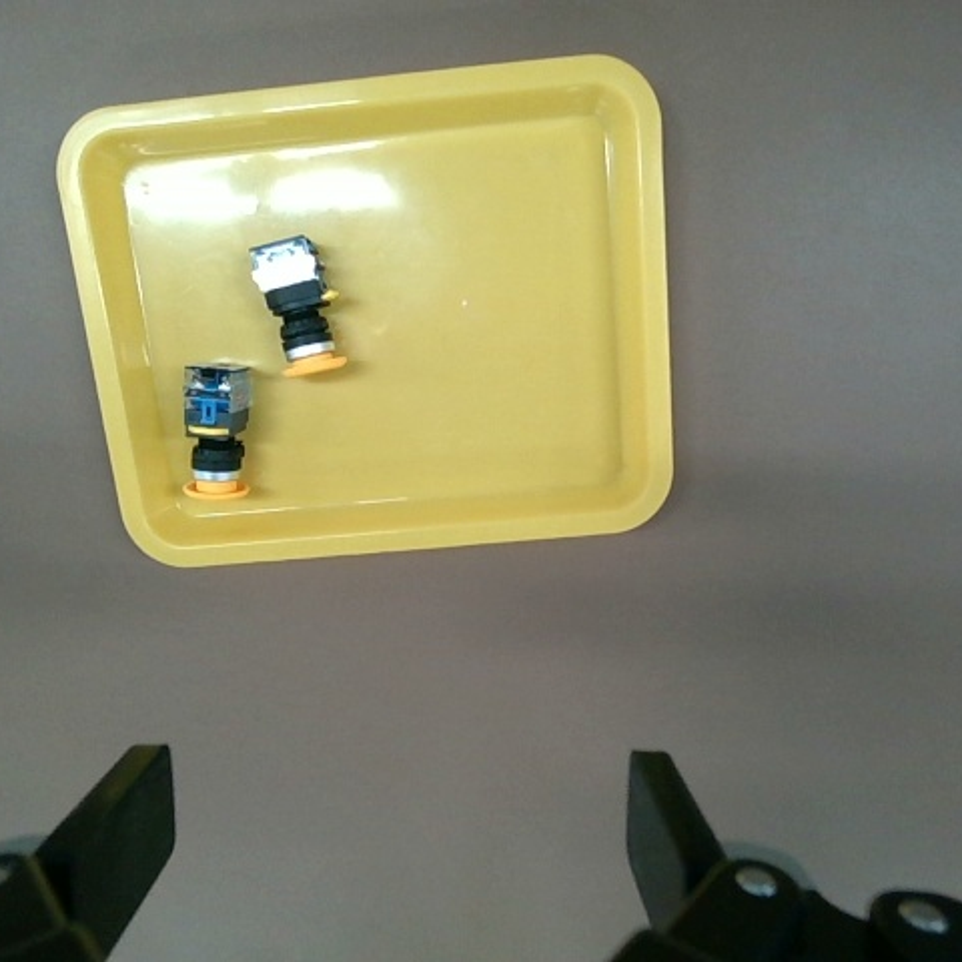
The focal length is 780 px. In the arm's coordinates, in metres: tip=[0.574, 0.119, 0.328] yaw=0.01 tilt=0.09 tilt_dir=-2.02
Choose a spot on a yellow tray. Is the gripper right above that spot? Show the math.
Yellow tray: at (479, 205)
Going straight down, the gripper lands at: (458, 476)
Error right in the image: about 0.015 m
Error up in the image: about 0.163 m
Image right, in the arm's axes = (cos(yaw), sin(yaw)) = (cos(0.01), sin(0.01)) = (1.000, 0.010)
Image up, in the arm's axes = (-sin(yaw), cos(yaw)) = (-0.010, 1.000)
Move = error right * image right + error up * image up = 0.015 * (1.000, 0.010) + 0.163 * (-0.010, 1.000) = (0.013, 0.163) m
New position = tip + move = (0.574, 0.119) + (0.013, 0.163) = (0.587, 0.282) m
Length of the move = sqrt(0.013^2 + 0.163^2) = 0.164 m
Lined up (within 0.02 m)? 0.164 >= 0.02, so no
